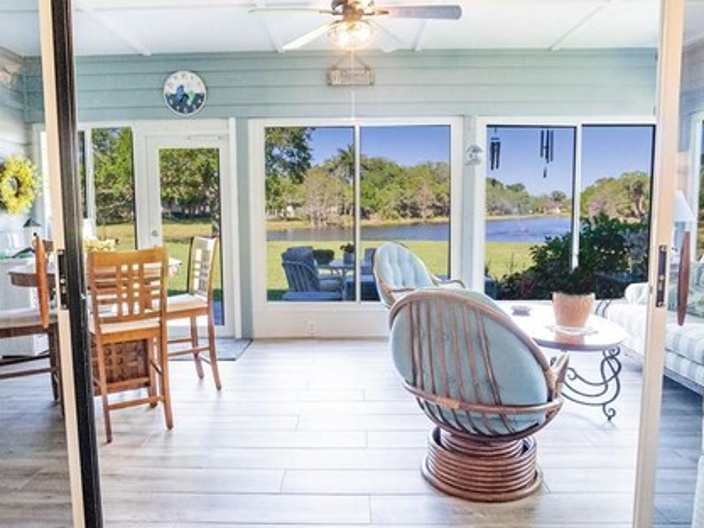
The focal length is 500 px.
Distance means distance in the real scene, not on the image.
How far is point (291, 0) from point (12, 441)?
332cm

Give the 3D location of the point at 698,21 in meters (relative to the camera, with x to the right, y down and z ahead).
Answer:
(1.16, -0.82, 1.70)

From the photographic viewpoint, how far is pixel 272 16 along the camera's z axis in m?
3.81

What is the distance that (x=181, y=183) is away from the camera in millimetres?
5026

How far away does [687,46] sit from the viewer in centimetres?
166

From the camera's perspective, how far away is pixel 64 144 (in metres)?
1.63

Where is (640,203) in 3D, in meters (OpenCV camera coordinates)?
(2.83, -0.60, 5.00)

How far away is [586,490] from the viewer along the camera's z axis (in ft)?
7.90

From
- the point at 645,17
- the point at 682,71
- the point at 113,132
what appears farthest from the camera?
the point at 113,132

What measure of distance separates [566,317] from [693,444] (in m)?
1.06

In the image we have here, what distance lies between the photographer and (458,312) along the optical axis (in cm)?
196

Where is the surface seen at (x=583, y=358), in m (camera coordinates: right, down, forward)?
(1.96, 0.80, 4.34)

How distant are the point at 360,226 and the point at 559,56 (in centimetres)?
250

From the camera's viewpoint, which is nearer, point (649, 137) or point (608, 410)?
point (608, 410)

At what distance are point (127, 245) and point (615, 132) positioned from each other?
498 centimetres

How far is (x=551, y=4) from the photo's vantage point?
3.68m

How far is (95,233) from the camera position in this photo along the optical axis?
4.87m

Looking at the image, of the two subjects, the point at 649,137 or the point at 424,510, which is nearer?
the point at 424,510

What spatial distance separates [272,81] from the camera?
4833mm

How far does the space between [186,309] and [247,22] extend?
2.30 metres

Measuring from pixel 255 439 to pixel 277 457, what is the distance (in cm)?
26

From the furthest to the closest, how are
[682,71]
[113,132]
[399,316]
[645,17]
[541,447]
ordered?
[113,132], [645,17], [541,447], [399,316], [682,71]

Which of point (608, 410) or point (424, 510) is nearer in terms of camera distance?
point (424, 510)
